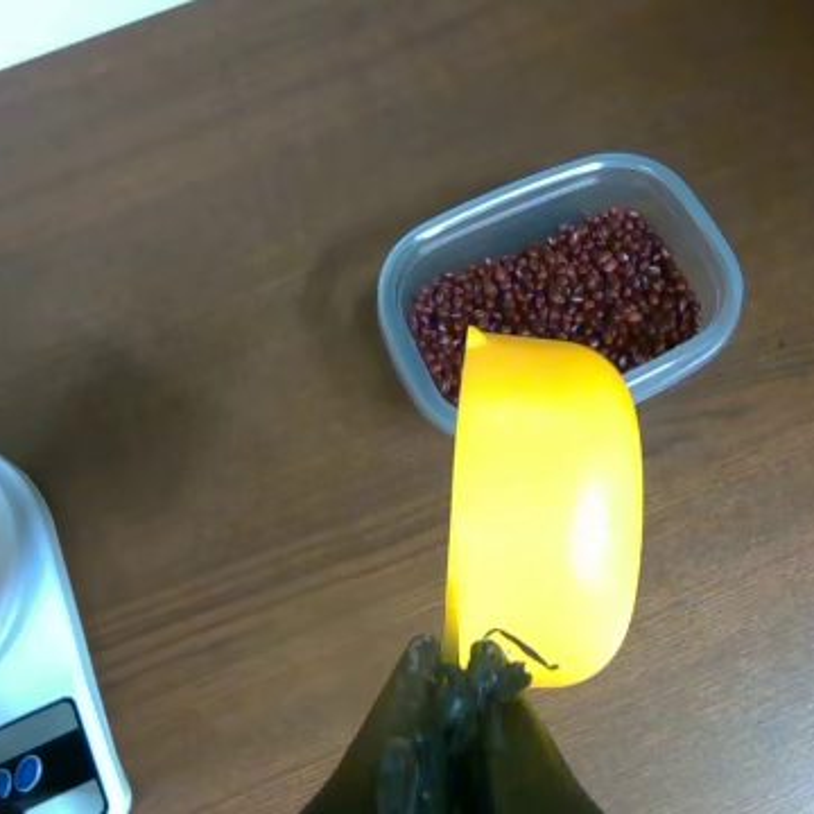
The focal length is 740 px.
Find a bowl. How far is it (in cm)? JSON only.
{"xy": [516, 215], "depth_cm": 36.4}
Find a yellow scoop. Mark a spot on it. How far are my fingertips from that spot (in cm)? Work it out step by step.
Where the fingertips would meet: at (460, 676), depth: about 9.5 cm
Yellow scoop: at (546, 532), depth: about 9.5 cm
Ahead = object depth - fingertip depth = 9.5 - 9.5 = 0.0 cm
Right of the fingertips: about 1.1 cm
Down from the fingertips: about -1.9 cm
Straight-line distance = sqrt(ahead^2 + right^2 + down^2) = sqrt(0.0^2 + 1.1^2 + (-1.9)^2) = 2.2 cm
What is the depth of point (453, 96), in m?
0.473
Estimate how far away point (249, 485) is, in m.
0.389
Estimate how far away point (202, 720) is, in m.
0.349
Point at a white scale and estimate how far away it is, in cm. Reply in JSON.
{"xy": [12, 659], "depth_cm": 34.1}
